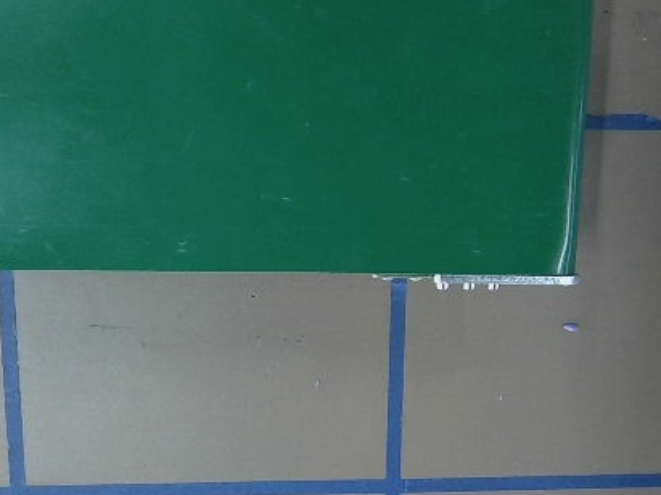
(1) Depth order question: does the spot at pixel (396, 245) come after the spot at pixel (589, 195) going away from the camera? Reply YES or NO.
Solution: NO
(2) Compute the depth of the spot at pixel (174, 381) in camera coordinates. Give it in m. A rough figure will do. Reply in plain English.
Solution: The estimated depth of the spot at pixel (174, 381) from the camera is 0.47 m.
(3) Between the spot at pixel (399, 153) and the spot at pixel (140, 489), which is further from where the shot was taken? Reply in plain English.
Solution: Comparing the spot at pixel (399, 153) and the spot at pixel (140, 489), the more distant object is the spot at pixel (140, 489).
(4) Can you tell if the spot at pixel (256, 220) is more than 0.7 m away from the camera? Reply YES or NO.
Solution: NO
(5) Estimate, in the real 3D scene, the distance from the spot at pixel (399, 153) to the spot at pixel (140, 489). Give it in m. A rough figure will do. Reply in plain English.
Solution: The straight-line distance between the spot at pixel (399, 153) and the spot at pixel (140, 489) is 0.28 m.
